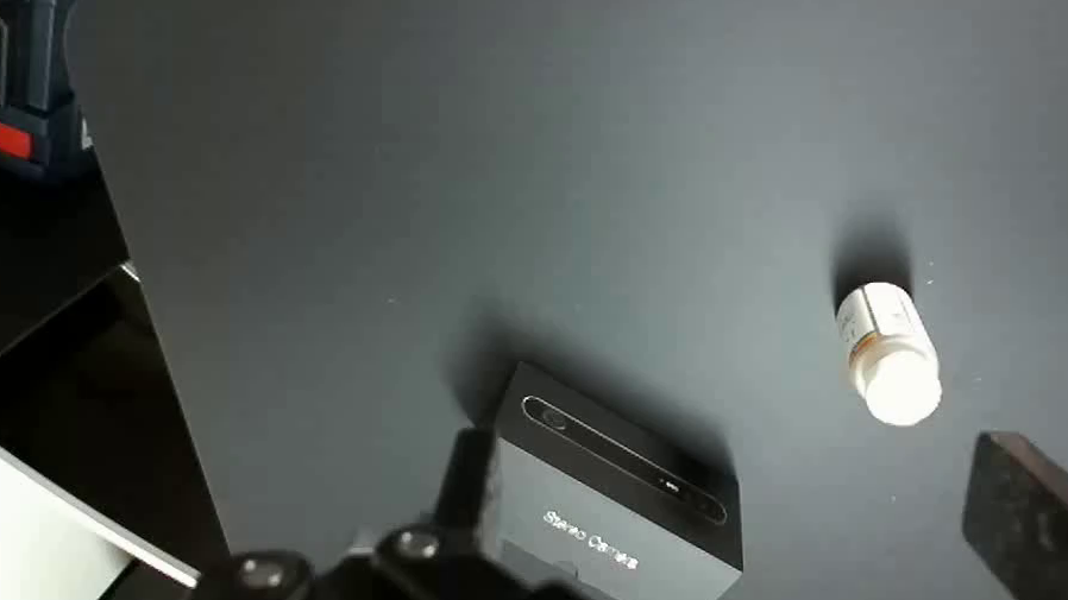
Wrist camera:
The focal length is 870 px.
Looking through the camera, the bottle @ (885, 343) is about 0.520 m away.
The breadth of the bottle @ (885, 343) is about 0.051 m.
The black box @ (620, 510) has a depth from the camera of 0.594 m.
